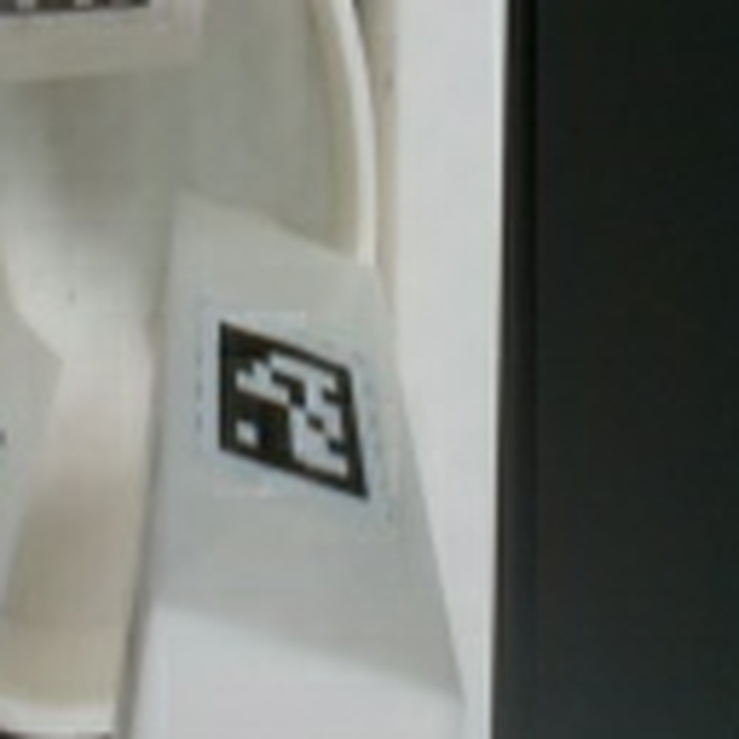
Prompt: Tell me the distance from the viewpoint to the point at (31, 418). Report lengths in centimeters.
Response: 13.3cm

Prompt: Compute the depth of the point at (493, 458) in camera coordinates. Report lengths in centimeters.
Response: 17.2cm

Prompt: Can you tell if the point at (343, 724) is closer to the camera than the point at (147, 320)?
Response: yes

Prompt: Need depth of the point at (453, 331) from the camera. Report lengths in centimeters.
Response: 16.7cm

Prompt: Please report the distance between the lens and the point at (112, 262). Report lengths in centimeters.
Response: 16.8cm

Prompt: How far from the camera would you say the point at (366, 43) is in centimeters?
Response: 16.7cm

